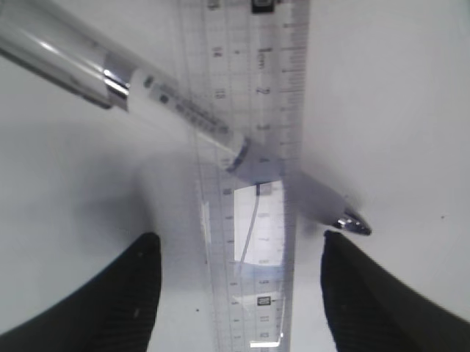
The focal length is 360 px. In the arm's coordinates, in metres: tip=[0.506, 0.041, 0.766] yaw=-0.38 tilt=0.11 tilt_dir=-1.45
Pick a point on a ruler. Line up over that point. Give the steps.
Ruler: at (240, 49)
Going straight down, the gripper lands at: (240, 247)
Offset right in the picture ≈ -0.001 m
Offset up in the picture ≈ 0.066 m
Picture right, in the arm's axes = (cos(yaw), sin(yaw)) = (cos(-0.38), sin(-0.38)) = (0.929, -0.371)
Picture up, in the arm's axes = (-sin(yaw), cos(yaw)) = (0.371, 0.929)
Move = offset right * picture right + offset up * picture up = -0.001 * (0.929, -0.371) + 0.066 * (0.371, 0.929) = (0.024, 0.062) m
Target = tip + move = (0.506, 0.041) + (0.024, 0.062) = (0.530, 0.103) m
Length of the move = sqrt(0.024^2 + 0.062^2) = 0.066 m
Lined up to begin with (within 0.02 m)? 0.066 >= 0.02, so no
